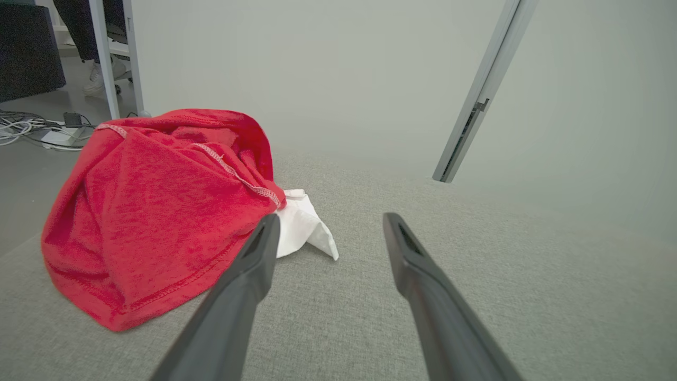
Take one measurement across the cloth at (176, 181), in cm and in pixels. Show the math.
Actual size ≈ 21.8 cm
Edge pixels: (69, 299), (240, 113)
Size in the image = √((240 − 69)² + (299 − 113)²) = 253 px
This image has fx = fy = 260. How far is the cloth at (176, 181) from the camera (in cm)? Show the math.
Depth = focal length × actual size / size in the image = 260 × 21.8 / 253 = 22.4 cm
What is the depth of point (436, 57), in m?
0.680
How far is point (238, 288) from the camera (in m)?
0.071
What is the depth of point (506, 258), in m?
0.299
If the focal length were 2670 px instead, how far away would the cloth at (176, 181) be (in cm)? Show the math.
Depth = focal length × actual size / size in the image = 2670 × 21.8 / 253 = 230.1 cm
